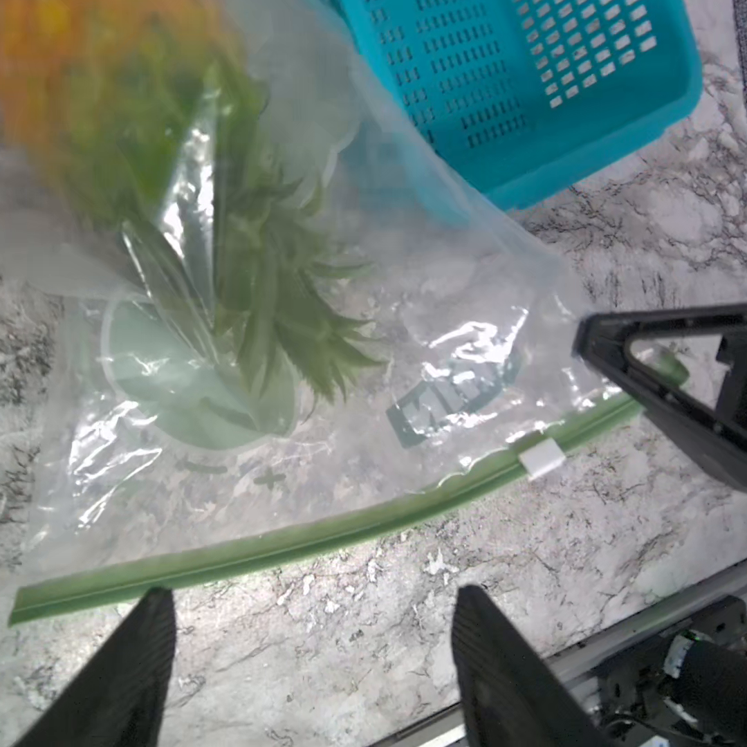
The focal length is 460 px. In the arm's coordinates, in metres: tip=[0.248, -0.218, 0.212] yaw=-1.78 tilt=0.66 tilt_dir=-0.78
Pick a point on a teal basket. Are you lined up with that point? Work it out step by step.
Teal basket: at (521, 27)
Where the gripper would land if it went straight down: (178, 460)
Offset right in the picture ≈ 0.263 m
Offset up in the picture ≈ 0.311 m
Picture right, in the arm's axes = (cos(yaw), sin(yaw)) = (cos(-1.78), sin(-1.78)) = (-0.208, -0.978)
Picture up, in the arm's axes = (-sin(yaw), cos(yaw)) = (0.978, -0.208)
Move = offset right · picture right + offset up · picture up = 0.263 · (-0.208, -0.978) + 0.311 · (0.978, -0.208) = (0.249, -0.322) m
Target = tip + move = (0.248, -0.218) + (0.249, -0.322) = (0.497, -0.540) m
Distance to move = √(0.249² + (-0.322)²) = 0.407 m
Lined up (within 0.02 m)? 0.407 ≥ 0.02, so no
